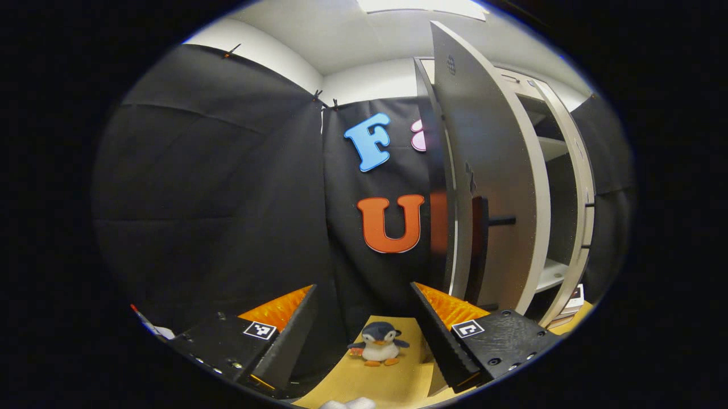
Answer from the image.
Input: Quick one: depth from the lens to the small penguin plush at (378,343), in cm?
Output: 38.0
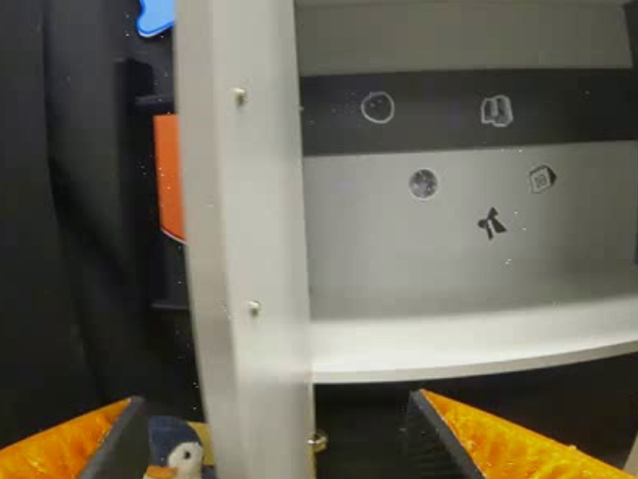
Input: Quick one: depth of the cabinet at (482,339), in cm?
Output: 48.8
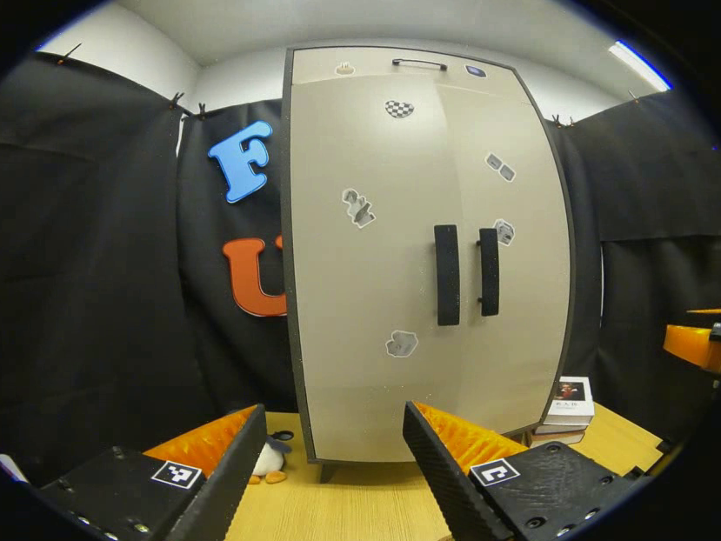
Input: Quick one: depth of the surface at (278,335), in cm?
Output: 95.5
